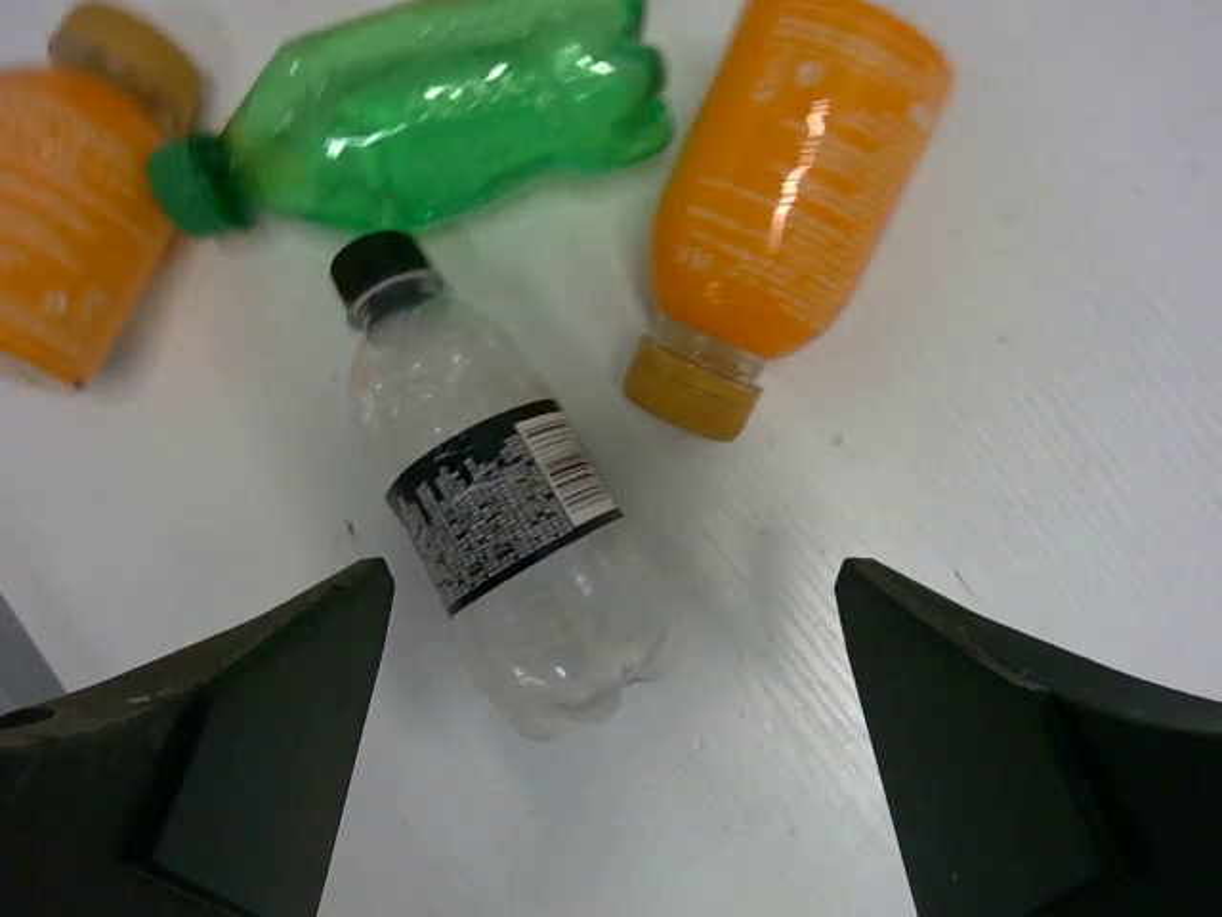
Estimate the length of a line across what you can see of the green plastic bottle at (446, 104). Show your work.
Physical size: about 15.5 cm
Edges: (157, 192), (645, 45)
Size in pixels = sqrt((645 - 157)^2 + (192 - 45)^2) = 510 px
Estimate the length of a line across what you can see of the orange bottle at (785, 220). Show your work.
Physical size: about 5.8 cm
Edges: (675, 171), (867, 257)
Size in pixels = sqrt((867 - 675)^2 + (257 - 171)^2) = 210 px
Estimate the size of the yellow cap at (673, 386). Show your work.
Physical size: about 3.9 cm
Edges: (630, 367), (747, 419)
Size in pixels = sqrt((747 - 630)^2 + (419 - 367)^2) = 128 px
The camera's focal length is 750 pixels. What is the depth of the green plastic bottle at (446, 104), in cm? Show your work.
Depth = focal length * physical size / size in pixels = 750 * 15.5 / 510 = 22.8 cm
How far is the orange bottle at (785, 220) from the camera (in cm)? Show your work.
Depth = focal length * physical size / size in pixels = 750 * 5.8 / 210 = 20.7 cm
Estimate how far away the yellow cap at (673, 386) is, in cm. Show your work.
Depth = focal length * physical size / size in pixels = 750 * 3.9 / 128 = 22.9 cm
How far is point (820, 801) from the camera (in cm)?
24.4
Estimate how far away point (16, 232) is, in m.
0.205
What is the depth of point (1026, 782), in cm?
8.1
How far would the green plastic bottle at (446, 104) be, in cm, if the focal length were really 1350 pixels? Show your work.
Depth = focal length * physical size / size in pixels = 1350 * 15.5 / 510 = 41.0 cm
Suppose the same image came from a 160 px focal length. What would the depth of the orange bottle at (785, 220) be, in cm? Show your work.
Depth = focal length * physical size / size in pixels = 160 * 5.8 / 210 = 4.4 cm
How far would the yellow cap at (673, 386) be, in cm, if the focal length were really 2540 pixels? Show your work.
Depth = focal length * physical size / size in pixels = 2540 * 3.9 / 128 = 77.4 cm
